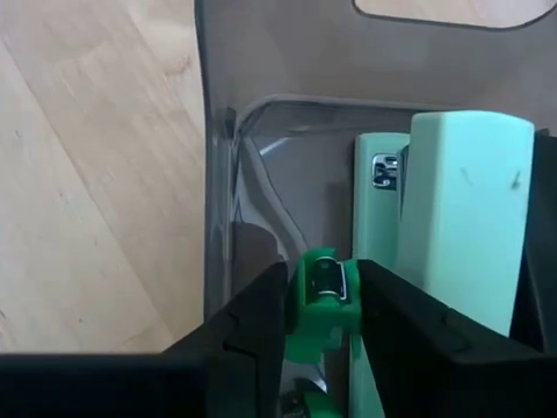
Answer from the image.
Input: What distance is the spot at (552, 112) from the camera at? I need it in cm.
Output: Around 17.6 centimeters
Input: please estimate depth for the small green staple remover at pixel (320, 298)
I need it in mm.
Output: Around 89 millimeters
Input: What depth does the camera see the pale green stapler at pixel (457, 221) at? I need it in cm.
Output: Around 9.7 centimeters
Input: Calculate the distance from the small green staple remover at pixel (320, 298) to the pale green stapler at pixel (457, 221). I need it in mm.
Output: Around 42 millimeters
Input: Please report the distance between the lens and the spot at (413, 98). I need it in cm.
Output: Around 16.7 centimeters
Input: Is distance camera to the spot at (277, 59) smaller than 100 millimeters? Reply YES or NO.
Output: NO
